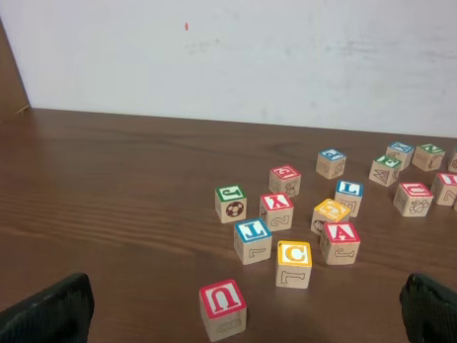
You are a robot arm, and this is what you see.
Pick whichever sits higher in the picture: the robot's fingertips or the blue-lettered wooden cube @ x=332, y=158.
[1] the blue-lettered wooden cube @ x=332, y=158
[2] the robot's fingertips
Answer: 1
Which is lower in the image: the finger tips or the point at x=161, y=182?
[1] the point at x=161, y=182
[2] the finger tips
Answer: 2
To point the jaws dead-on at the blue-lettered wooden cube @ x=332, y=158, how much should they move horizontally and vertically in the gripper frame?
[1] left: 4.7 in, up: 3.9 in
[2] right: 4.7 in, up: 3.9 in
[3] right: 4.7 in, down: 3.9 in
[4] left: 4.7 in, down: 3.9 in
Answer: 3
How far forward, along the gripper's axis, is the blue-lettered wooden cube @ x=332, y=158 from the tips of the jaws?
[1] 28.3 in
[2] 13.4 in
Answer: 2
